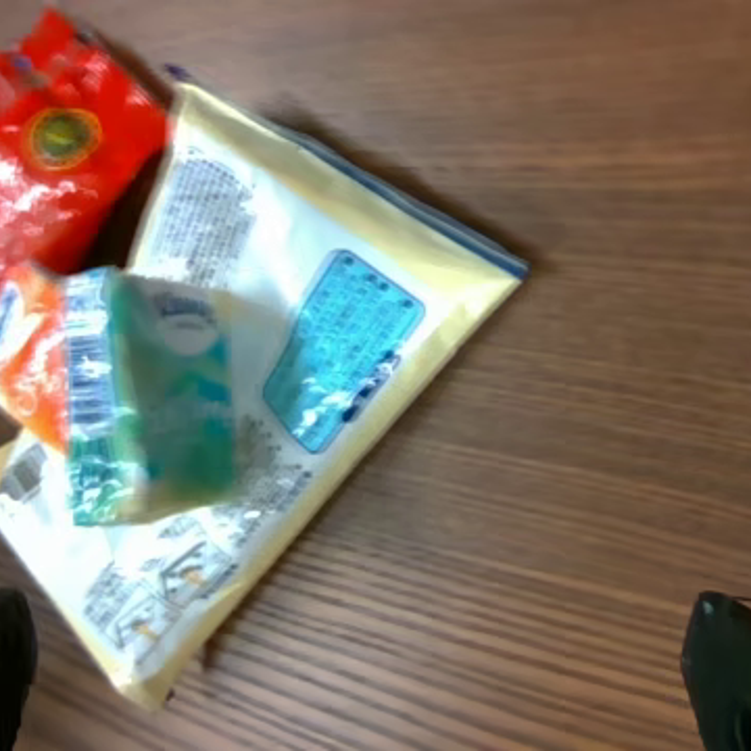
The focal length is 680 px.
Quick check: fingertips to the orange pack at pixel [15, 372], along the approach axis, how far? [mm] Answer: About 153 mm.
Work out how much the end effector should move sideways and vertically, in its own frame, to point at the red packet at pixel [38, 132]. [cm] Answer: Left: 12.7 cm, up: 4.8 cm.
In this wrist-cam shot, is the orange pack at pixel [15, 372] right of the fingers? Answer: No.
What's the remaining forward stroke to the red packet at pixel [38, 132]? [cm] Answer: About 20.6 cm.
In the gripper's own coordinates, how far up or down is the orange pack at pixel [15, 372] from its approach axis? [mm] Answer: Down: 31 mm.
